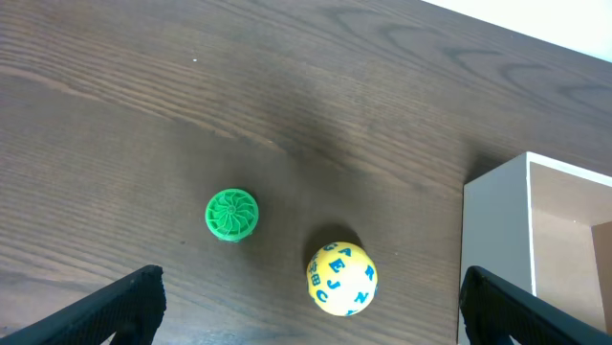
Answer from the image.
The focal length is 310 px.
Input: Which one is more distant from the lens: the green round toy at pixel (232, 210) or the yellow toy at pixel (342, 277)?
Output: The green round toy sits farther back.
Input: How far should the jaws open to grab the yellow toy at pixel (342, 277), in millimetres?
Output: Just about 61 mm.
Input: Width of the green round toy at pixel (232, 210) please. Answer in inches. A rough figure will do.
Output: About 2 in across.
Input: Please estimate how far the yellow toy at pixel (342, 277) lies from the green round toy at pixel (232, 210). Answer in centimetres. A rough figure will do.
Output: Estimated: 12 cm.
